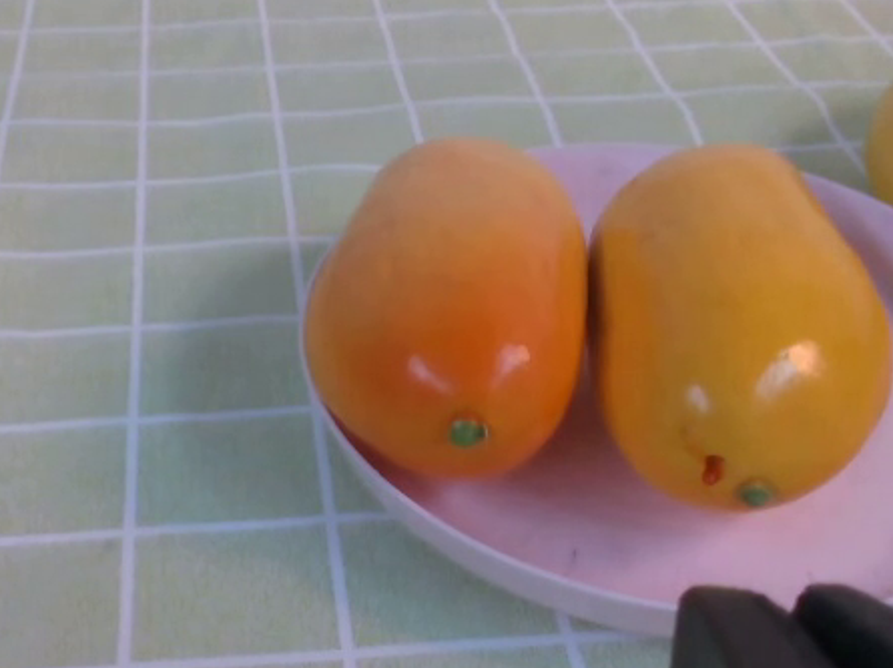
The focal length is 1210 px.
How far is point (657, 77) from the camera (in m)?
0.452
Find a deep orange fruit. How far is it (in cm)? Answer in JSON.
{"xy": [454, 307], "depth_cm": 25.6}
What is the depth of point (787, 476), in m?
0.252
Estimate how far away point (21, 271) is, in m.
0.371
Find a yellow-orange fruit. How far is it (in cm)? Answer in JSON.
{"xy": [737, 325], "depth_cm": 25.2}
